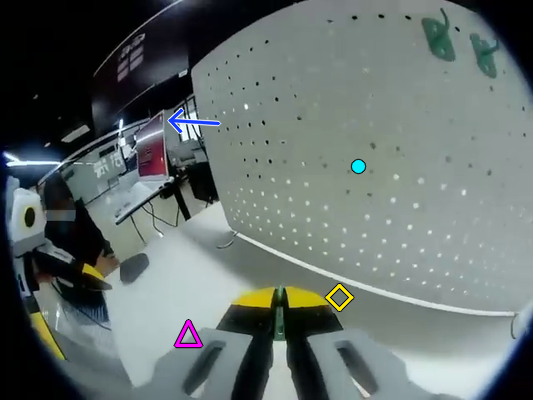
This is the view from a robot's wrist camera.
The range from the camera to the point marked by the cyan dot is 158 mm.
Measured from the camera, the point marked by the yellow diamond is 225 mm away.
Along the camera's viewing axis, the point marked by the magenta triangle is 189 mm out.
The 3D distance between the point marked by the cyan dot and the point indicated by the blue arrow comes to 6245 mm.
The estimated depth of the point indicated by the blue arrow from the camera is 4527 mm.
